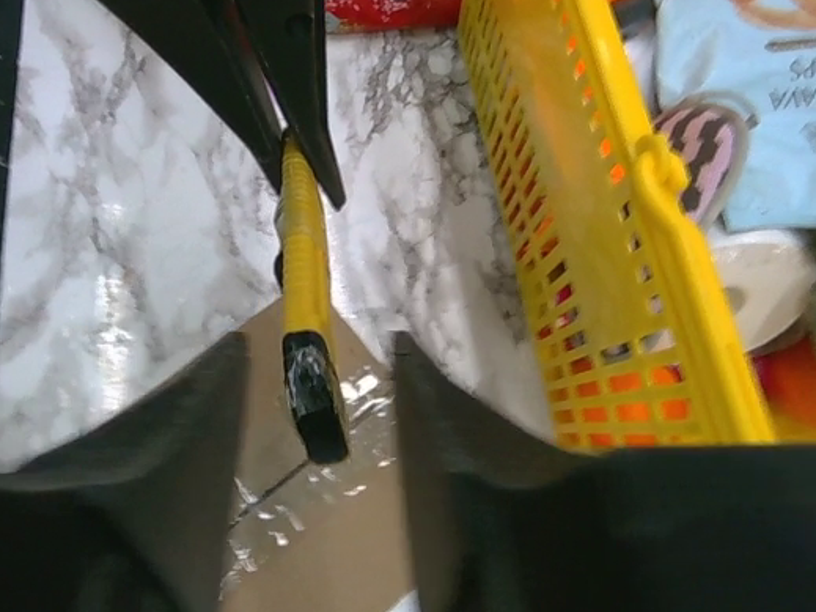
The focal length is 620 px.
Stitching this image onto the right end of a panorama, would the paper roll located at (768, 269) sit nearer the stitch line than the far edge? no
Someone sharing the camera's viewpoint is told to glance toward the paper roll. With 12 o'clock straight ahead, should they glance nearer 9 o'clock or 3 o'clock? 3 o'clock
